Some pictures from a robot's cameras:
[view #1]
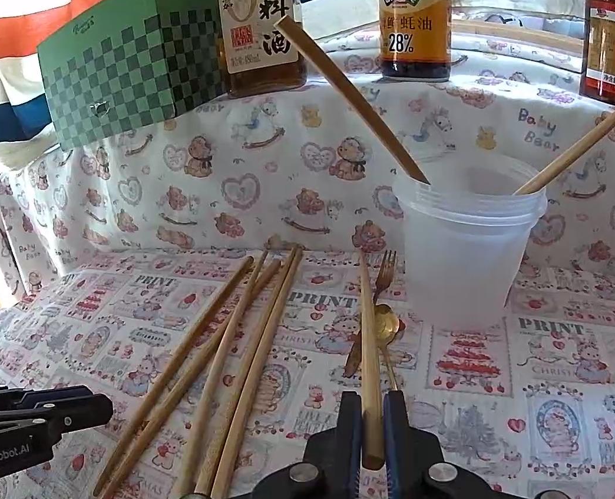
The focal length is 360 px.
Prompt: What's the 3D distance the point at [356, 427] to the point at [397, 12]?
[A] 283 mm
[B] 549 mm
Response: A

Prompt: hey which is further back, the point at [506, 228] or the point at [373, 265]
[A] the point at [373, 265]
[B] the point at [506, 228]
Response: A

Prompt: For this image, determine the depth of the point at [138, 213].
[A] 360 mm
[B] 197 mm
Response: A

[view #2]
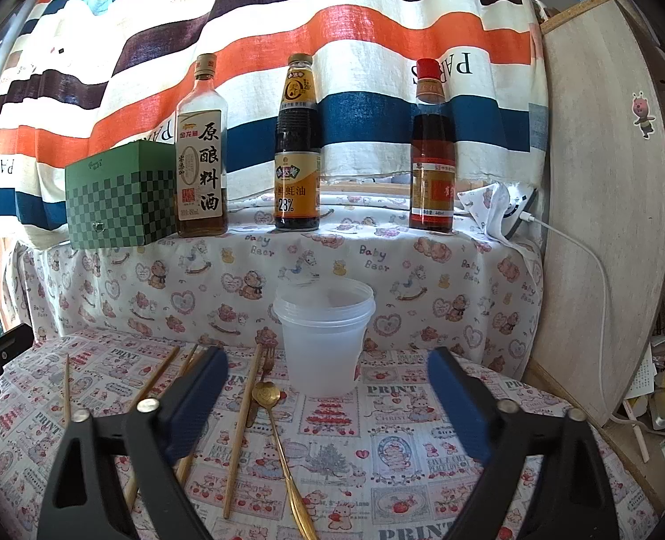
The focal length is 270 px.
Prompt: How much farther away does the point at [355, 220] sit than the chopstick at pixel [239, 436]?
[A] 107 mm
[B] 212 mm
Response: B

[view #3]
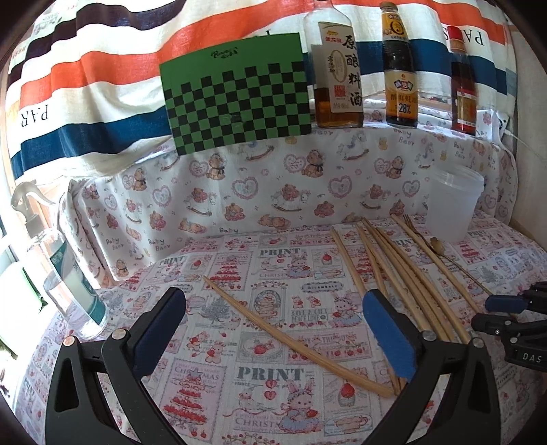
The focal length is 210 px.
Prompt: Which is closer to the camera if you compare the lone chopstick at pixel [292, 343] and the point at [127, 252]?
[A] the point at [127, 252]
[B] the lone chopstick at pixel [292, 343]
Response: B

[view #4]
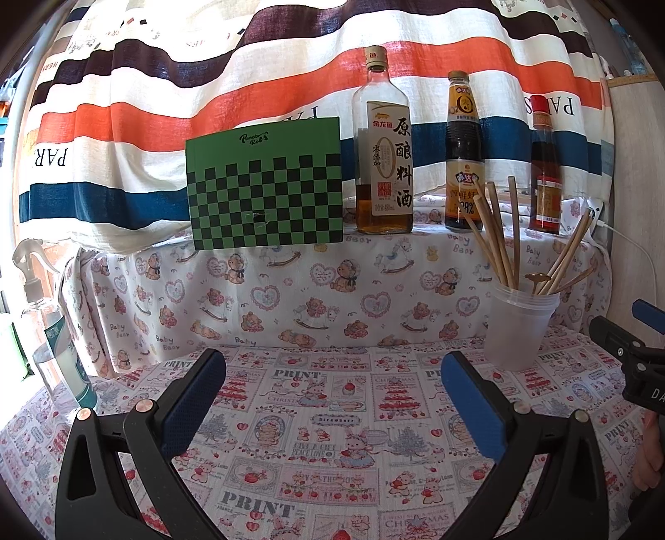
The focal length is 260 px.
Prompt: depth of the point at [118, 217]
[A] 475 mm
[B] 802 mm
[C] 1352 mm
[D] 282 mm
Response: D

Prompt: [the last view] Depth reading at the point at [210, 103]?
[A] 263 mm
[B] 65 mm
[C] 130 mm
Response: A

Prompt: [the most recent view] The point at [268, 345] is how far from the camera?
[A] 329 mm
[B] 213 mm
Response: A

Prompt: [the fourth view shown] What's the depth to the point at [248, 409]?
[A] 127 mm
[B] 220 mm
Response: B

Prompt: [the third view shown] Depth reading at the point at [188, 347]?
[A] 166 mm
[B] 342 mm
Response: A

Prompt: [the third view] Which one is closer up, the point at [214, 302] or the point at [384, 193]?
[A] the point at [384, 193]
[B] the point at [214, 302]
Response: B

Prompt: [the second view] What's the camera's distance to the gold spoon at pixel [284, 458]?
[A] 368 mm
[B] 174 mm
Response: B

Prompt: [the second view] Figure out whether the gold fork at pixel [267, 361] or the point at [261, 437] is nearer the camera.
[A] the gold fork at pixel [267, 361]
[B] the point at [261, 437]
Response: B

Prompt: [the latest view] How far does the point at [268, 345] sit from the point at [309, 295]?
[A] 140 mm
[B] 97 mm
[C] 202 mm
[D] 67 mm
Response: B

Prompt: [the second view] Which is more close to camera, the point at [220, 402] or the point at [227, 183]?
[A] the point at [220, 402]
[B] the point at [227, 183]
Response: A

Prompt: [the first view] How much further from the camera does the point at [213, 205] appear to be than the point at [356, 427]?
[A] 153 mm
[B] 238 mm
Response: B

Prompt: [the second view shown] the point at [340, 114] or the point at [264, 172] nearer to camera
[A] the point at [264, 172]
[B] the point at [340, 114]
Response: B

